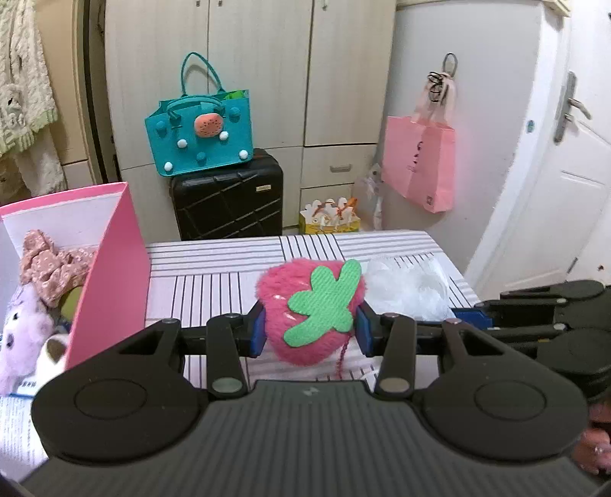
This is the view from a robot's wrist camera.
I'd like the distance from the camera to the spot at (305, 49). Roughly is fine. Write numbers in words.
eight hundred forty-six millimetres
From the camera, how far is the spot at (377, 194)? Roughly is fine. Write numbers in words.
one thousand one hundred seventy-eight millimetres
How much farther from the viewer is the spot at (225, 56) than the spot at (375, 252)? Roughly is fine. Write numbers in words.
four hundred nine millimetres
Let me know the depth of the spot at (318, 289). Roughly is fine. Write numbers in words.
one hundred thirty-eight millimetres
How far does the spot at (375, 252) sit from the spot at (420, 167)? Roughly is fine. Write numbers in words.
six hundred two millimetres
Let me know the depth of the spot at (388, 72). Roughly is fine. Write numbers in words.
one thousand twenty-nine millimetres
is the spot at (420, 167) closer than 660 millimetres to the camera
no
